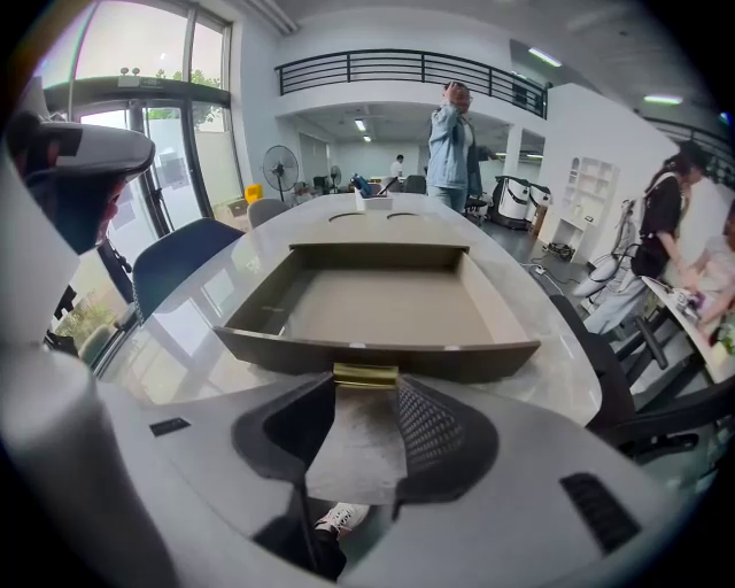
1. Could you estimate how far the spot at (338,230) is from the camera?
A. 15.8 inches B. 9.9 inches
B
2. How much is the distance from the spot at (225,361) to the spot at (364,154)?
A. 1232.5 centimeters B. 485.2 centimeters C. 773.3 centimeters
C
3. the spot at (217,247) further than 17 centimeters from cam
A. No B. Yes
B
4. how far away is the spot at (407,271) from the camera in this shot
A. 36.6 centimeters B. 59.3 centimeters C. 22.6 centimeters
C
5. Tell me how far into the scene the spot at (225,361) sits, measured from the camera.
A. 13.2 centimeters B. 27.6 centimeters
A
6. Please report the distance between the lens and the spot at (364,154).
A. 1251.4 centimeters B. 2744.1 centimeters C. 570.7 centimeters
C
